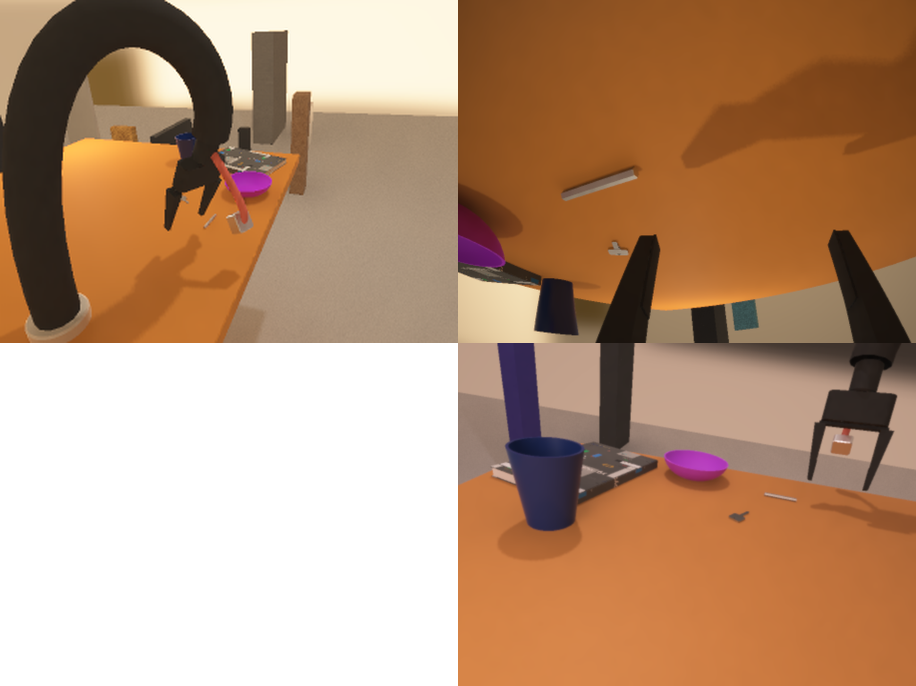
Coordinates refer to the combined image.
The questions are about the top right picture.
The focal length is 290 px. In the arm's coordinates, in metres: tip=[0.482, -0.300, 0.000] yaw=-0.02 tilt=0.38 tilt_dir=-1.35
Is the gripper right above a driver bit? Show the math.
Driver bit: at (601, 183)
Spot straight below the gripper: (733, 153)
Gap right in the image: about -0.078 m
Gap up in the image: about -0.011 m
Image right, in the arm's axes = (cos(yaw), sin(yaw)) = (cos(-0.02), sin(-0.02)) = (1.000, -0.020)
Image up, in the arm's axes = (-sin(yaw), cos(yaw)) = (0.020, 1.000)
Move = gap right * image right + gap up * image up = -0.078 * (1.000, -0.020) + (-0.011) * (0.020, 1.000) = (-0.078, -0.009) m
Goal = tip + move = (0.482, -0.300) + (-0.078, -0.009) = (0.404, -0.309) m
Distance to move = sqrt((-0.078)^2 + (-0.009)^2) = 0.079 m
Lined up (within 0.02 m)? 0.079 >= 0.02, so no
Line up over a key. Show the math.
Key: at (617, 250)
Spot straight below the gripper: (733, 153)
Gap right in the image: about -0.115 m
Gap up in the image: about -0.147 m
Image right, in the arm's axes = (cos(yaw), sin(yaw)) = (cos(-0.02), sin(-0.02)) = (1.000, -0.020)
Image up, in the arm's axes = (-sin(yaw), cos(yaw)) = (0.020, 1.000)
Move = gap right * image right + gap up * image up = -0.115 * (1.000, -0.020) + (-0.147) * (0.020, 1.000) = (-0.118, -0.145) m
Goal = tip + move = (0.482, -0.300) + (-0.118, -0.145) = (0.364, -0.445) m
Distance to move = sqrt((-0.118)^2 + (-0.145)^2) = 0.187 m
Already lined up (within 0.02 m)? 0.187 >= 0.02, so no
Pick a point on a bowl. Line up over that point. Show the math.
Bowl: at (460, 225)
Spot straight below the gripper: (733, 153)
Gap right in the image: about -0.199 m
Gap up in the image: about -0.014 m
Image right, in the arm's axes = (cos(yaw), sin(yaw)) = (cos(-0.02), sin(-0.02)) = (1.000, -0.020)
Image up, in the arm's axes = (-sin(yaw), cos(yaw)) = (0.020, 1.000)
Move = gap right * image right + gap up * image up = -0.199 * (1.000, -0.020) + (-0.014) * (0.020, 1.000) = (-0.199, -0.010) m
Goal = tip + move = (0.482, -0.300) + (-0.199, -0.010) = (0.283, -0.310) m
Distance to move = sqrt((-0.199)^2 + (-0.010)^2) = 0.199 m
Already lined up (within 0.02 m)? 0.199 >= 0.02, so no
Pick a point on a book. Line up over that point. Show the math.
Book: at (504, 270)
Spot straight below the gripper: (733, 153)
Gap right in the image: about -0.320 m
Gap up in the image: about -0.207 m
Image right, in the arm's axes = (cos(yaw), sin(yaw)) = (cos(-0.02), sin(-0.02)) = (1.000, -0.020)
Image up, in the arm's axes = (-sin(yaw), cos(yaw)) = (0.020, 1.000)
Move = gap right * image right + gap up * image up = -0.320 * (1.000, -0.020) + (-0.207) * (0.020, 1.000) = (-0.324, -0.201) m
Goal = tip + move = (0.482, -0.300) + (-0.324, -0.201) = (0.158, -0.501) m
Distance to move = sqrt((-0.324)^2 + (-0.201)^2) = 0.381 m
Already lined up (within 0.02 m)? 0.381 >= 0.02, so no
